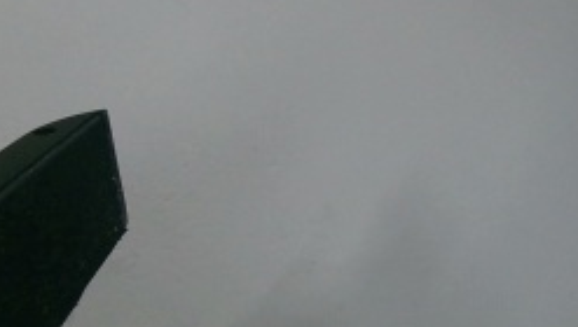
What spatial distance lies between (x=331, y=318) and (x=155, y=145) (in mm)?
85

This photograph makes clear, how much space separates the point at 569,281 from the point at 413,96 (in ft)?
0.289

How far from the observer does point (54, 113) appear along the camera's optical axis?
190mm

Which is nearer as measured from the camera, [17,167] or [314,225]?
[17,167]

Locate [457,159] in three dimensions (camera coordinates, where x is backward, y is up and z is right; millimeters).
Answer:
(-182, 1, 62)

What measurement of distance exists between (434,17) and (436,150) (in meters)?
0.082

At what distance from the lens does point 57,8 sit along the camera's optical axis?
0.228m

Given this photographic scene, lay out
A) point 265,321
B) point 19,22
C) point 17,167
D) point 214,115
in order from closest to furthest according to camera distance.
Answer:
point 17,167, point 265,321, point 214,115, point 19,22

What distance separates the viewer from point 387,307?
0.485ft

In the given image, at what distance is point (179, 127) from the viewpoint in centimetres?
18.8

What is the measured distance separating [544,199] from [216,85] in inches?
5.08

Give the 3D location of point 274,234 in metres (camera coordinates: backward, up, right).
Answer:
(-0.162, -0.022, -0.004)

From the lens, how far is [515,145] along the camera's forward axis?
0.187 meters

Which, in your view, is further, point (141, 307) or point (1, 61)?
point (1, 61)

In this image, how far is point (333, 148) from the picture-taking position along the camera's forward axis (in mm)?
184

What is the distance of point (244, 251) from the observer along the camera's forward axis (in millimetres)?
158

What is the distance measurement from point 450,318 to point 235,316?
2.43 inches

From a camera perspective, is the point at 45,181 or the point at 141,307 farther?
the point at 141,307

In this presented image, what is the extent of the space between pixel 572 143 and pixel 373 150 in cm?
7.9

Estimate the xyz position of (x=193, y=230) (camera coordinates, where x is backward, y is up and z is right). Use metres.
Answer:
(-0.162, -0.021, -0.029)

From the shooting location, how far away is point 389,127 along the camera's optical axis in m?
0.190

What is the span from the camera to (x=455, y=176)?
177mm

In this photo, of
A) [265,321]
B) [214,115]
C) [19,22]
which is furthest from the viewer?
[19,22]
